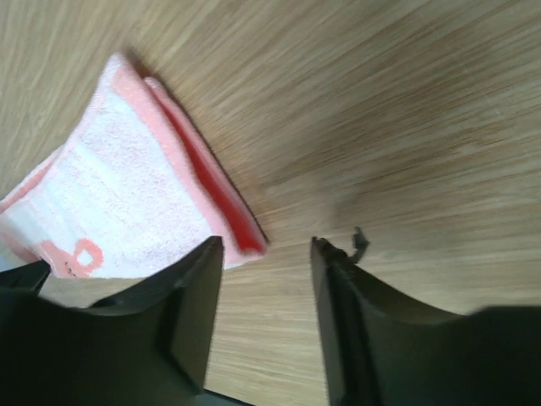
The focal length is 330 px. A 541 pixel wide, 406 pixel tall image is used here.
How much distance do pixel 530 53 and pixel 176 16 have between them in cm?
12.5

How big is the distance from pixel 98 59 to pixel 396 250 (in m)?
0.181

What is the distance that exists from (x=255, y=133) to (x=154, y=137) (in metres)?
0.064

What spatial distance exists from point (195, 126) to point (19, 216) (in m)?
0.369

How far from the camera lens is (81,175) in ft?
0.836

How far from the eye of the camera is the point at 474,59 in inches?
3.61

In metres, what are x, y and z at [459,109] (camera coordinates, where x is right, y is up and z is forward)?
(0.058, 0.029, 0.100)

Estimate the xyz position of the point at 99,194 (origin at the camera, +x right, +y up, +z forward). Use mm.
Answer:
(-132, 7, 256)

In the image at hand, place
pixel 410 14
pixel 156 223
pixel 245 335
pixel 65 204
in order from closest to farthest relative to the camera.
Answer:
pixel 410 14, pixel 156 223, pixel 245 335, pixel 65 204

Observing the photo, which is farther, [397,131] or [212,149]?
[212,149]

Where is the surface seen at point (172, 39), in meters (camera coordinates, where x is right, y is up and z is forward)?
(-0.043, 0.072, 0.145)

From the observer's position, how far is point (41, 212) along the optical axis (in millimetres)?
359

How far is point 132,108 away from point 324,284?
134 mm

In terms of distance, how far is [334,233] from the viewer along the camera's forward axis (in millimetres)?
155

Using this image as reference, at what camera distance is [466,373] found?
39 mm

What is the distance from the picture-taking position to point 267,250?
190mm

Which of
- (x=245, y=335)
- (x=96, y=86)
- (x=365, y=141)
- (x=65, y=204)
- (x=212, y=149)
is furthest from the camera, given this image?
(x=65, y=204)

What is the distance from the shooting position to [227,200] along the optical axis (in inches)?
7.01

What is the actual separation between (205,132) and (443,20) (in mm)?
111

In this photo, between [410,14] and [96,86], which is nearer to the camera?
[410,14]

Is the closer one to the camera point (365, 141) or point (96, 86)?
point (365, 141)

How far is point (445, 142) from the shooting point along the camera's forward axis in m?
0.107

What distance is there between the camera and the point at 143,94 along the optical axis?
0.164 meters
